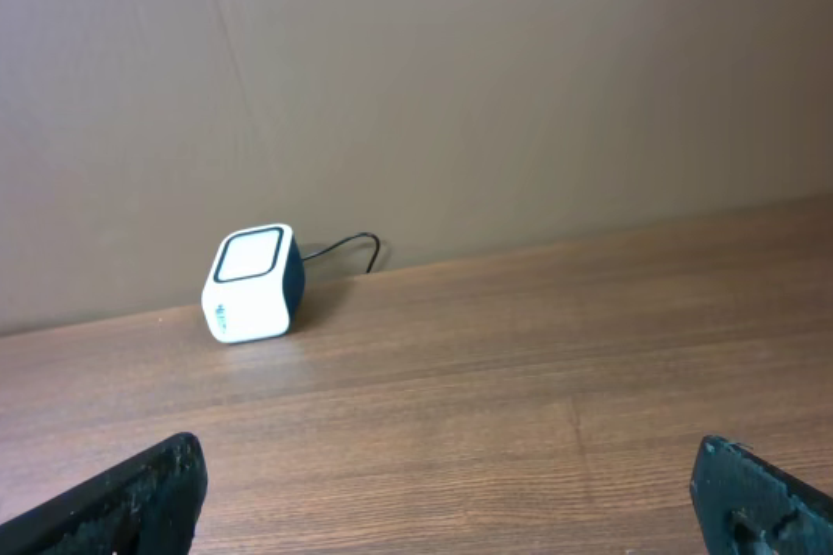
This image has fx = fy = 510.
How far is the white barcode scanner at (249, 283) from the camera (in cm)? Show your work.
True span ≈ 10.5 cm
Endpoints: (202, 292), (302, 275)
Span in pixels = √((302 - 202)² + (292 - 275)²) = 101 px
Depth = focal length · true span / span in pixels = 510 · 10.5 / 101 = 53.0 cm
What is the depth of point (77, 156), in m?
0.601
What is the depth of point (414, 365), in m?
0.447
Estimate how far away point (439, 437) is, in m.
0.362
